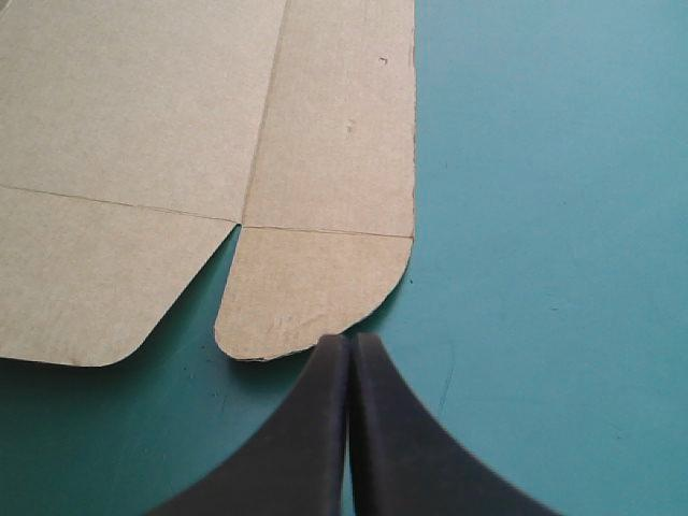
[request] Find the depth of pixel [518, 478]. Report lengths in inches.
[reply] about 8.8 in
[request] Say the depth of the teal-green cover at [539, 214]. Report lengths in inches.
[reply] about 11.3 in
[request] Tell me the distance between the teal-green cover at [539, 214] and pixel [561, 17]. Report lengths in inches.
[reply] about 7.0 in
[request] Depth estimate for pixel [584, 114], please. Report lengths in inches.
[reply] about 12.9 in
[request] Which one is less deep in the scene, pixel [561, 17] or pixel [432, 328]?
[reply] pixel [432, 328]
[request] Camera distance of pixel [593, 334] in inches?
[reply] about 10.0 in
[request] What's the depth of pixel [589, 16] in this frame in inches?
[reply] about 15.0 in
